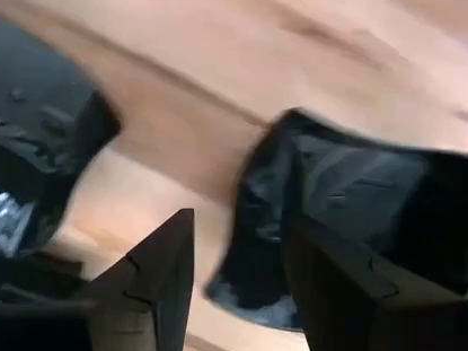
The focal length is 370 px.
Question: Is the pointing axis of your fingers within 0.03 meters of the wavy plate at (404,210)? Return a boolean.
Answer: False

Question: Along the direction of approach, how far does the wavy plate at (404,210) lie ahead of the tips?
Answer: It's 21 millimeters.

